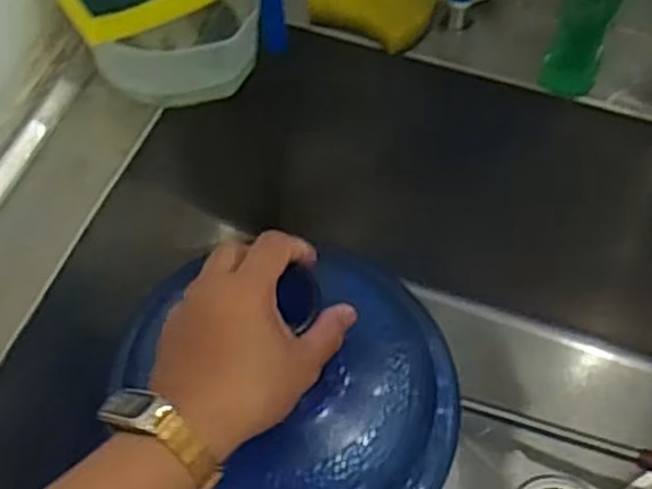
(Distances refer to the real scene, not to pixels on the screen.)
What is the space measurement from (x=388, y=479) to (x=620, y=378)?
50.2cm

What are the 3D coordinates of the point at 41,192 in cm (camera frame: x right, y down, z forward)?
(-22.6, -4.1, 63.3)

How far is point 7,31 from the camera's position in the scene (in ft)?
2.16

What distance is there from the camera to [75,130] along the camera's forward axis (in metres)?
0.67

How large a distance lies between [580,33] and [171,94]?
324mm

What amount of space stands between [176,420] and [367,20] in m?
0.43

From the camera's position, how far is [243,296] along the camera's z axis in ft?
1.35

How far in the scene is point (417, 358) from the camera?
553mm

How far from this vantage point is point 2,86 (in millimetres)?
656

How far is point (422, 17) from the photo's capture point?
695 millimetres

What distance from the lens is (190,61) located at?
2.180 ft

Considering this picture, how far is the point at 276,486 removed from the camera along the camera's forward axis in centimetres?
53.8

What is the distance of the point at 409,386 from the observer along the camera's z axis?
54.1 cm

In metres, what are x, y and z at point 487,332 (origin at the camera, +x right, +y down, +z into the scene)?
(0.211, 0.117, 1.066)

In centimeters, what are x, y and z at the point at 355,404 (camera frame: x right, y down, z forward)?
(1.9, 10.8, 53.6)

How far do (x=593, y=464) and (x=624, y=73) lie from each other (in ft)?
1.46

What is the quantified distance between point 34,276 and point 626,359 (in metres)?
0.69
